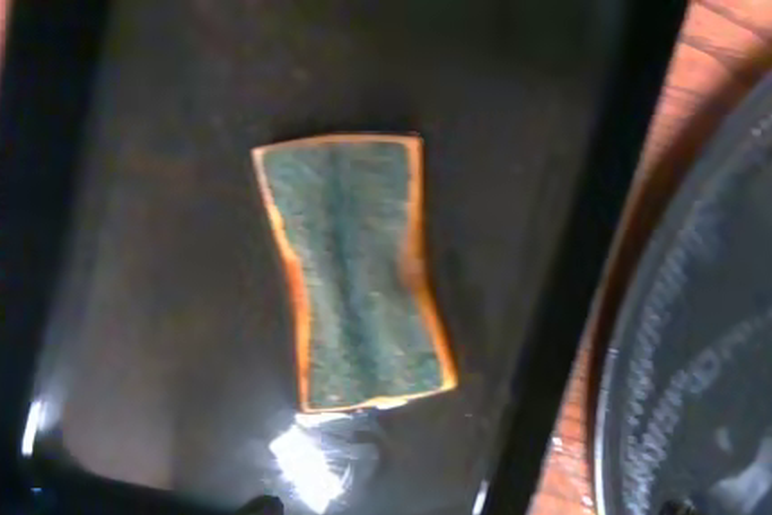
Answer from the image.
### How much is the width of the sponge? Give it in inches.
1.8 inches.

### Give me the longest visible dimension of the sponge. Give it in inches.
3.5 inches.

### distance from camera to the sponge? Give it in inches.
7.5 inches.

